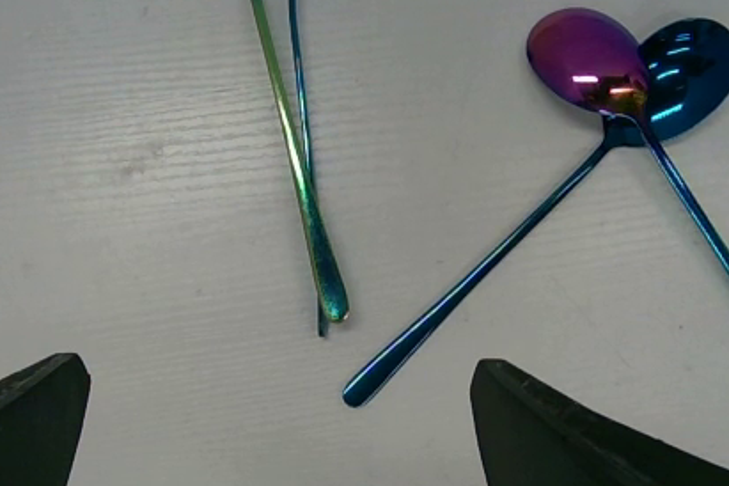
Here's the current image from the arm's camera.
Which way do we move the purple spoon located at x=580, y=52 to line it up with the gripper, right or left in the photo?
left
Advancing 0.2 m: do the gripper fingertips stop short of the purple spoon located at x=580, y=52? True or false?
false
